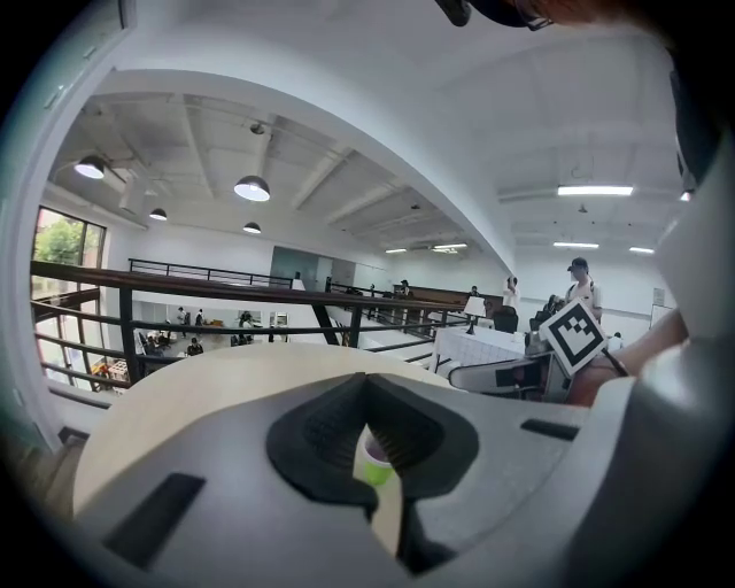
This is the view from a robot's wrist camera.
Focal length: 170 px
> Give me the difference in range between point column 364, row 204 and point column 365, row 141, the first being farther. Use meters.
Around 3.85 meters deeper.
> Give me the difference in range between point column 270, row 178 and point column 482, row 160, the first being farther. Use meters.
Around 1.57 meters deeper.
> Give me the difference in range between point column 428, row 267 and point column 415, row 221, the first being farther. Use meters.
Around 1.22 meters deeper.
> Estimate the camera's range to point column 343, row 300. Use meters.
Estimated at 1.09 meters.
